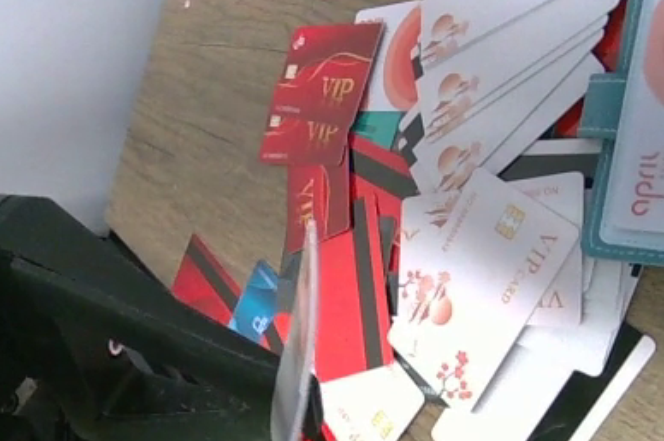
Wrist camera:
Question: If we moved the white card at (x=560, y=192) instead of the camera, which way sideways would it need to go to be horizontally centred in the photo?
Answer: left

Question: Where the white card at (x=560, y=192) currently is, that's where the pale VIP card at (x=503, y=246) should go; what's the move in the camera's left/right, up/down and forward/back directions? (in meters)
Answer: right by 0.014 / up by 0.018 / back by 0.017

